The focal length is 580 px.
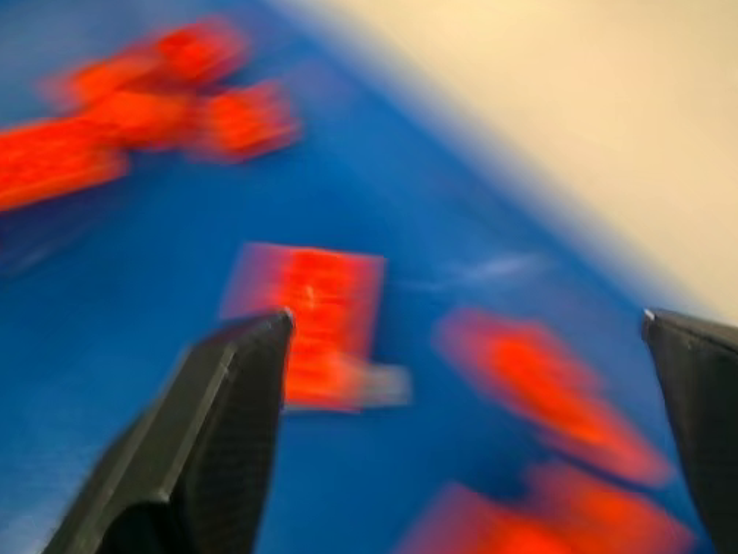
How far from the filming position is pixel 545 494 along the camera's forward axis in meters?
0.16

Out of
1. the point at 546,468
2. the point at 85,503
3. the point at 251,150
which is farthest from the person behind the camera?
the point at 251,150

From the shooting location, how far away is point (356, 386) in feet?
0.61

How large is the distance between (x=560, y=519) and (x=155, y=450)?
0.13 meters

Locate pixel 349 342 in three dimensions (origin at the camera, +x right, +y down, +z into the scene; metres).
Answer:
(-0.007, 0.022, 0.194)

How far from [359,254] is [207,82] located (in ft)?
0.37

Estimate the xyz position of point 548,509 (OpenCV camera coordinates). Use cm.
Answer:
(5.0, 6.5, 16.0)

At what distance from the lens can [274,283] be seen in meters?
0.21

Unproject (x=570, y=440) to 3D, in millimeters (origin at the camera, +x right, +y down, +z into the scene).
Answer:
(61, 49, 172)

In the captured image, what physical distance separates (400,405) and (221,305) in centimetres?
7.2

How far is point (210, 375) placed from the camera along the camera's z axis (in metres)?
0.07

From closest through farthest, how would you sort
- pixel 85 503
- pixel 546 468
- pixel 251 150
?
pixel 85 503 < pixel 546 468 < pixel 251 150

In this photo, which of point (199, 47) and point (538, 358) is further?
point (199, 47)

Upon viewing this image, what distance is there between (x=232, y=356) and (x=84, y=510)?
0.93 inches

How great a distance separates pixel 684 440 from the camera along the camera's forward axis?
3.41 inches

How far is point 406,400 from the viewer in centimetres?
18.5

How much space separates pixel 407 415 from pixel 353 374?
0.02 metres

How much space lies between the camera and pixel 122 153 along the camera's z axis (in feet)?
0.78

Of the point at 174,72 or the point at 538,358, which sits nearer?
the point at 538,358

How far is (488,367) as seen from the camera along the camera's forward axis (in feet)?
0.62

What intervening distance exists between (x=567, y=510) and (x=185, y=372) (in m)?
0.13

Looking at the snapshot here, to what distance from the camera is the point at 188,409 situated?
6.7 cm
